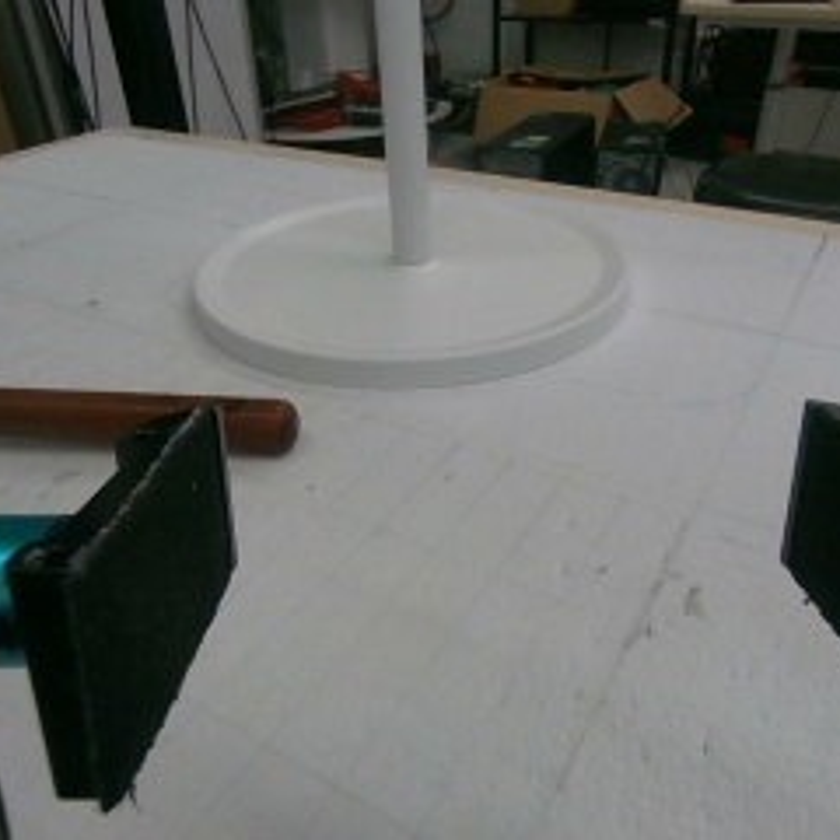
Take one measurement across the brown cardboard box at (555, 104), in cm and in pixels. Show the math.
True size ~ 69.3 cm
Endpoints: (480, 107), (679, 101)
Size in pixels = sqrt((679 - 480)**2 + (107 - 101)**2) = 199 px
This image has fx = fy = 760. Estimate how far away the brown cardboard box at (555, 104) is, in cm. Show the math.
Depth = focal length * true size / size in pixels = 760 * 69.3 / 199 = 264.7 cm
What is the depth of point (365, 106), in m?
3.014
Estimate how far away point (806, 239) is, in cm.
40.8
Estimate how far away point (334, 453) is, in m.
0.260
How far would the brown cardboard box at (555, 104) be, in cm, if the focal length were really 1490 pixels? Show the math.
Depth = focal length * true size / size in pixels = 1490 * 69.3 / 199 = 518.9 cm
